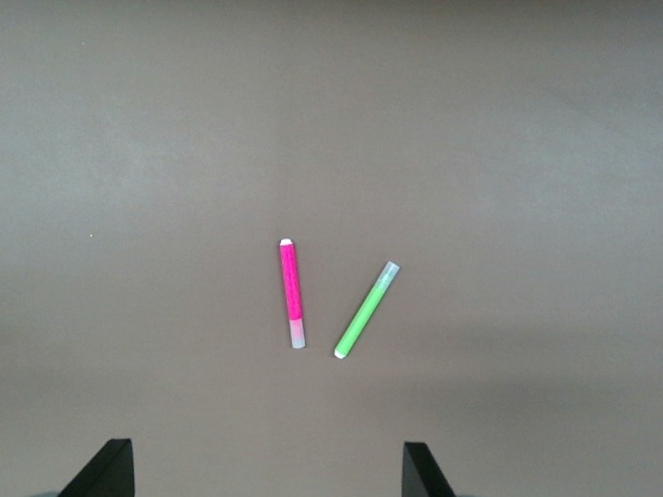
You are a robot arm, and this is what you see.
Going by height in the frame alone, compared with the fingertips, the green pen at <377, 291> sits higher.
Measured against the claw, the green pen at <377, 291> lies right.
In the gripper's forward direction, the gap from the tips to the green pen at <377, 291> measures 0.39 meters.
